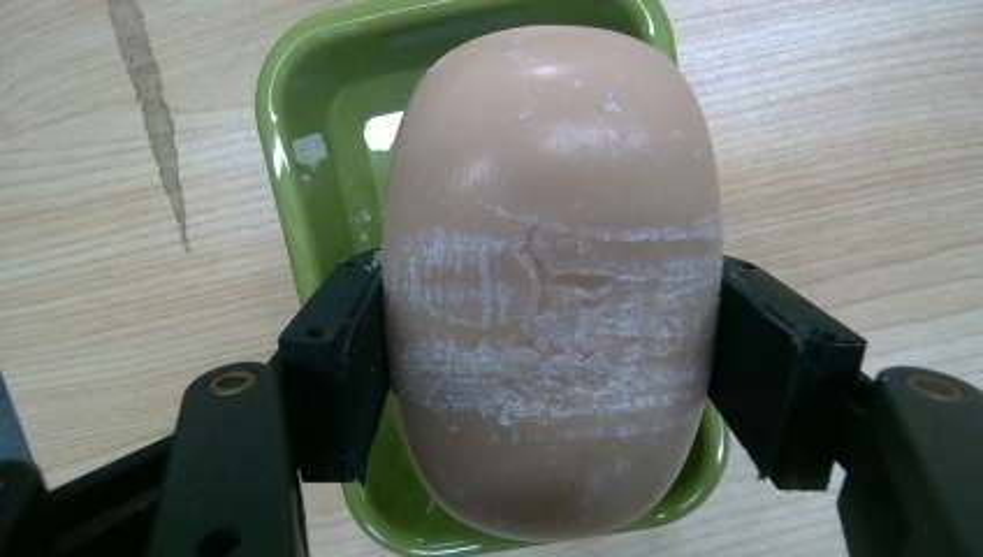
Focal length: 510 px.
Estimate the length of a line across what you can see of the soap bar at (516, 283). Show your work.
Physical size ≈ 4.8 cm
Opposite edges: (386, 283), (717, 283)
Size in the image = 717 - 386 = 331 px
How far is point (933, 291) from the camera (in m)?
0.145
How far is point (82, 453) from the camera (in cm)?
16.1
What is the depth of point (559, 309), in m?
0.067
